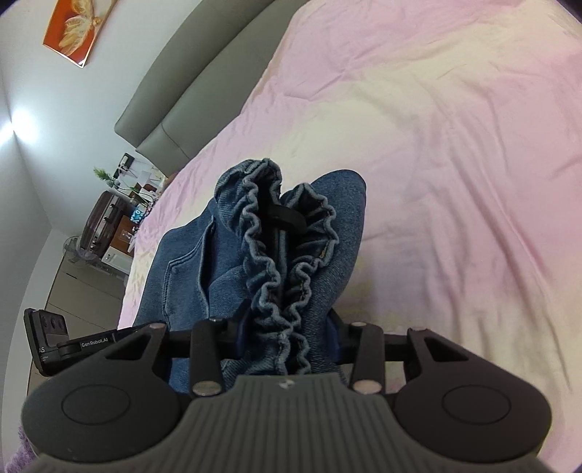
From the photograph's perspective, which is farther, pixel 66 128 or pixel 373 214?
pixel 66 128

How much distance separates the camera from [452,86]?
282 millimetres

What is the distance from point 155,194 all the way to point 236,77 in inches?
40.97

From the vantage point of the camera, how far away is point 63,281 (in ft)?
7.77

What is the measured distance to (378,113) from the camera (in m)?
0.37

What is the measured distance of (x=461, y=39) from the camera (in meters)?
0.29

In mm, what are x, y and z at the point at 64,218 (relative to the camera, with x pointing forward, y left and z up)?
(2135, 2301, 292)

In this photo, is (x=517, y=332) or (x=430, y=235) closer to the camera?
(x=517, y=332)

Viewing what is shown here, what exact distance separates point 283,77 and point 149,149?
1.04m

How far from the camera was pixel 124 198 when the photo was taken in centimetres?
183.9

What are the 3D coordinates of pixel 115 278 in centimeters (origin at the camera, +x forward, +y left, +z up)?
(280.6, 207.5, -37.2)

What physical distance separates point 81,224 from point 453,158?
3005mm

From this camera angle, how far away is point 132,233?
184.3cm

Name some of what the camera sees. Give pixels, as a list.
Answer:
- gathered elastic waistband [280,262]

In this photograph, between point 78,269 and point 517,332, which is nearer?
point 517,332

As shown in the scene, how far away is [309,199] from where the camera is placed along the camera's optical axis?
14.0cm

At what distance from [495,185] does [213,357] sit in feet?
0.90

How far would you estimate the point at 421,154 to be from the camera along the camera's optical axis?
0.29 m
